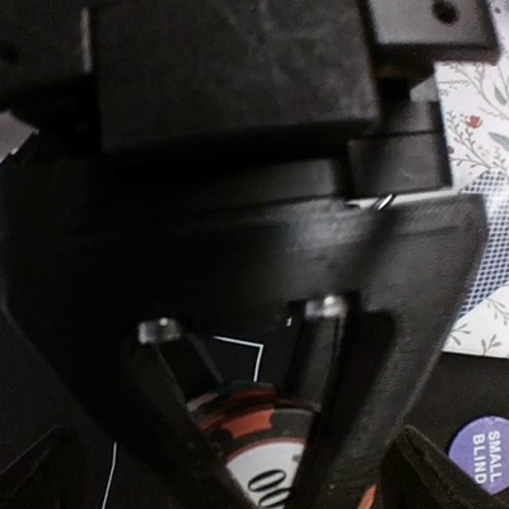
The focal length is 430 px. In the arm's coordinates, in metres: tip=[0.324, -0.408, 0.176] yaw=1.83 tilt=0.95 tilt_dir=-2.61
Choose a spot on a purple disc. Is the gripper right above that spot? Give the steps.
Purple disc: pixel (488, 448)
Going straight down, the gripper lands at: (233, 453)
Gap right in the picture ~ 0.089 m
Gap up in the picture ~ -0.018 m
Picture right, in the arm's axes = (cos(yaw), sin(yaw)) = (cos(1.83), sin(1.83)) = (-0.256, 0.967)
Picture up, in the arm's axes = (-sin(yaw), cos(yaw)) = (-0.967, -0.256)
Move = gap right * picture right + gap up * picture up = 0.089 * (-0.256, 0.967) + (-0.018) * (-0.967, -0.256) = (-0.005, 0.091) m
Goal = tip + move = (0.324, -0.408) + (-0.005, 0.091) = (0.319, -0.317) m
Distance to move = sqrt((-0.005)**2 + 0.091**2) = 0.091 m
Lined up (within 0.02 m)? 0.091 >= 0.02, so no
